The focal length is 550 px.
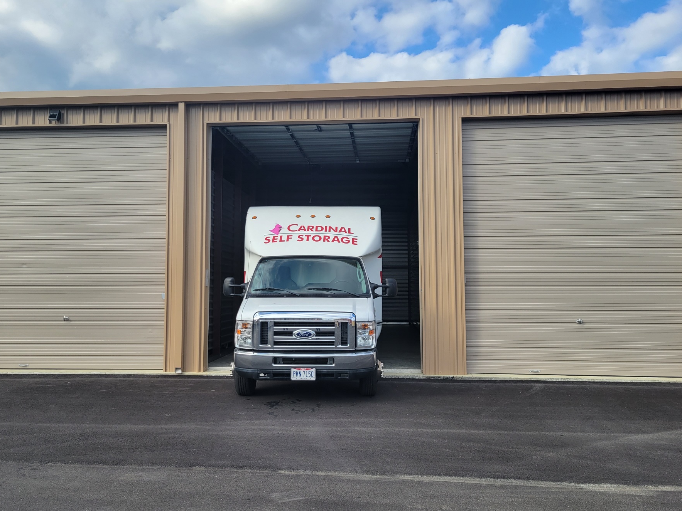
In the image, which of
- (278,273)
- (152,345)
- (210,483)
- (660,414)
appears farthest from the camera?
(152,345)

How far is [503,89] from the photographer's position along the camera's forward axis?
32.3 ft

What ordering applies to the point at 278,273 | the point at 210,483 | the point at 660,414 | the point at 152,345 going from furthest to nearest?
1. the point at 152,345
2. the point at 278,273
3. the point at 660,414
4. the point at 210,483

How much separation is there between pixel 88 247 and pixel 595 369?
9.63m

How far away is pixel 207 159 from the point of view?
10.4 m

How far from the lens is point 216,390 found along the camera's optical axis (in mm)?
8520

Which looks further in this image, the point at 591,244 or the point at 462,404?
the point at 591,244

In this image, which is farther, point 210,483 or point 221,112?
point 221,112

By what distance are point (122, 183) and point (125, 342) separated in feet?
9.93

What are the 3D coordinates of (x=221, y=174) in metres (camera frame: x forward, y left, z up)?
(12.58, 2.72, 1.86)

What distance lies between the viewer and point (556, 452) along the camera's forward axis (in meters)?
5.54

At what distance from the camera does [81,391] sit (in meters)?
8.56

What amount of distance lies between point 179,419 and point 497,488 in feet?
13.0

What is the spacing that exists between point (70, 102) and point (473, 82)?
7.56 metres

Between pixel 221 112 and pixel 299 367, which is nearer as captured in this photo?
pixel 299 367

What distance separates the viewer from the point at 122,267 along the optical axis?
10.5 metres

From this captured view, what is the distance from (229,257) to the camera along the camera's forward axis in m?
13.7

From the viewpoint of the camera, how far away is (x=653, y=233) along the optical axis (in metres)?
9.85

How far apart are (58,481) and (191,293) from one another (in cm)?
553

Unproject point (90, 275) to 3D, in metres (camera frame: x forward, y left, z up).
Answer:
(10.57, 4.79, -0.38)

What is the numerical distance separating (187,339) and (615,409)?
23.0ft

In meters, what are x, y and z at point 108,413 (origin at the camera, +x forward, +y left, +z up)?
(7.13, 2.99, -2.03)

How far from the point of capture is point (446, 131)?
396 inches
